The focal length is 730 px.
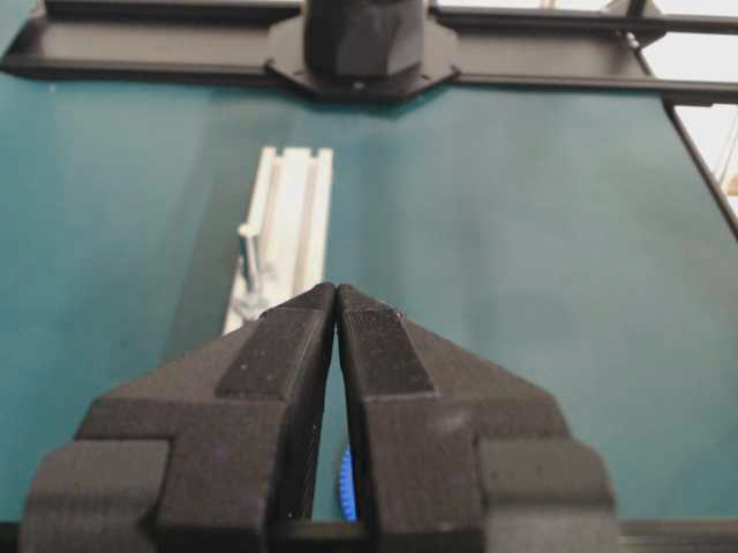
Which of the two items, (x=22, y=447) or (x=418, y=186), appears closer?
(x=22, y=447)

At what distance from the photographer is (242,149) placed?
60.9 cm

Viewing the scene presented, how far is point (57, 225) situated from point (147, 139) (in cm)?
12.3

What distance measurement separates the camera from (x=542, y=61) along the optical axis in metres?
0.722

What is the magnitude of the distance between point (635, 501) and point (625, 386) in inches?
3.08

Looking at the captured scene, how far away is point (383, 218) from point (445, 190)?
0.063 meters

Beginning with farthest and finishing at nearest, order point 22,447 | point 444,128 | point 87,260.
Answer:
point 444,128 → point 87,260 → point 22,447

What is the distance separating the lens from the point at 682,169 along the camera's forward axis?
610 millimetres

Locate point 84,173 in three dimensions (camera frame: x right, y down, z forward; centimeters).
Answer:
(-21.3, -7.8, 57.6)

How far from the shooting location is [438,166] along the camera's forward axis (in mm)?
600

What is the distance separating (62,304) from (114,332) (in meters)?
0.046

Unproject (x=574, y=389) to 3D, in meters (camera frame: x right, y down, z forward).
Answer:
(0.129, 0.070, 0.432)

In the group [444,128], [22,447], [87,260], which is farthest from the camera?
[444,128]

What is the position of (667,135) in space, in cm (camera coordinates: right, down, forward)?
(27.7, -12.2, 65.2)

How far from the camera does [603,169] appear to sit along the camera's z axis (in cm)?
60.6

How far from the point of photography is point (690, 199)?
579 millimetres

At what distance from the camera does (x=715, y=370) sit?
0.447 meters

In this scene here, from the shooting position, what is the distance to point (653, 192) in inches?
22.99

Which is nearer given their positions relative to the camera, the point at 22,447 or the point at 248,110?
the point at 22,447

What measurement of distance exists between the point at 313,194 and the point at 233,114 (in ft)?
0.485

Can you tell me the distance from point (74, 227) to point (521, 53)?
463mm

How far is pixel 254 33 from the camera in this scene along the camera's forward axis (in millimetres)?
747

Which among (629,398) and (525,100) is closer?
(629,398)
